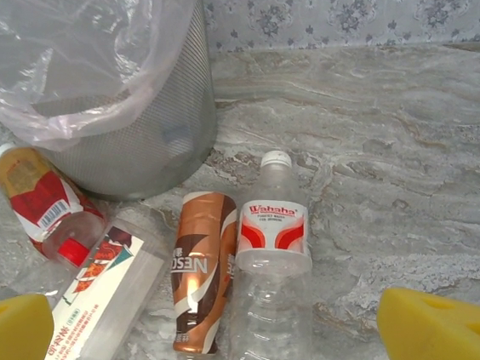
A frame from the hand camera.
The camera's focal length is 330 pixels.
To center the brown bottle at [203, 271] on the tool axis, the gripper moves 0.7 cm to the left and 11.3 cm down.
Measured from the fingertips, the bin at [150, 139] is 23.7 cm away.
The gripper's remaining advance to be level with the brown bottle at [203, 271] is 14.9 cm.
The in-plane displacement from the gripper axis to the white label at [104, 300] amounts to 8.6 cm to the left and 12.8 cm down.
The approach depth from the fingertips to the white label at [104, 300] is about 13.0 cm.
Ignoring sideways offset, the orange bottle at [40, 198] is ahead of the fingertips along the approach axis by 22.6 cm.
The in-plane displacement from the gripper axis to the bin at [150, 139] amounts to 5.7 cm to the left and 2.5 cm down.
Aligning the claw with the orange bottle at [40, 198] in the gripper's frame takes 17.3 cm to the left and 8.6 cm down.
